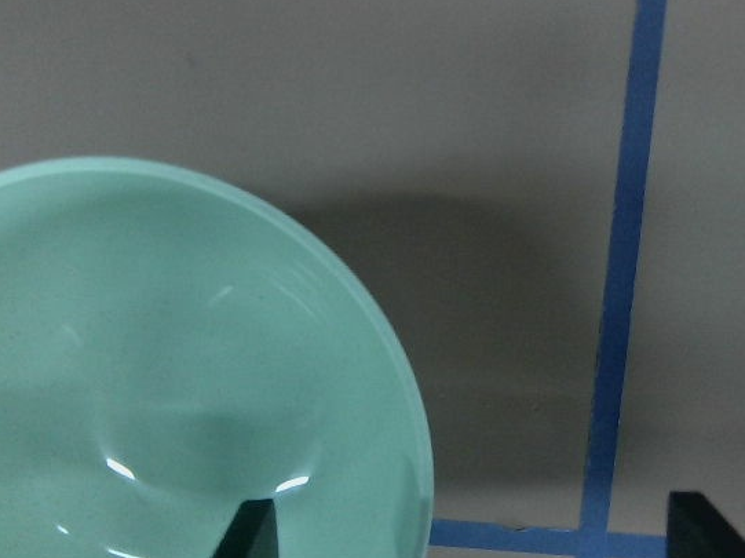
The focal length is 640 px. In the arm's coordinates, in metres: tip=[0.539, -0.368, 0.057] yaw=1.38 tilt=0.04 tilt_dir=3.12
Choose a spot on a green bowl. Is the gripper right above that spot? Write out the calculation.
Green bowl: at (182, 389)
Spot straight below the gripper: (457, 440)
Offset right in the picture: about -0.088 m
Offset up in the picture: about 0.022 m
Picture right, in the arm's axes = (cos(yaw), sin(yaw)) = (cos(1.38), sin(1.38)) = (0.190, 0.982)
Picture up, in the arm's axes = (-sin(yaw), cos(yaw)) = (-0.982, 0.190)
Move = offset right * picture right + offset up * picture up = -0.088 * (0.190, 0.982) + 0.022 * (-0.982, 0.190) = (-0.038, -0.082) m
New position = tip + move = (0.539, -0.368) + (-0.038, -0.082) = (0.501, -0.450) m
Length of the move = sqrt((-0.038)^2 + (-0.082)^2) = 0.090 m
Lined up (within 0.02 m)? 0.090 >= 0.02, so no
